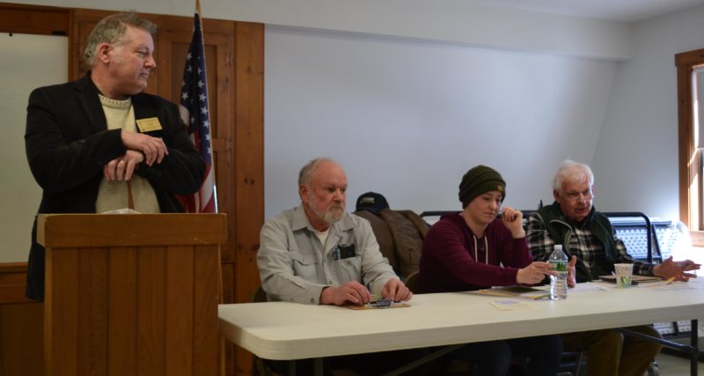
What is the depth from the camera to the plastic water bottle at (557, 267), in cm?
240.8
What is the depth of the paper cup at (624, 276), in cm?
277.9
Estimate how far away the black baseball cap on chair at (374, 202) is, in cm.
425.8
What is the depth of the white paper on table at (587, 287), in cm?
272.9
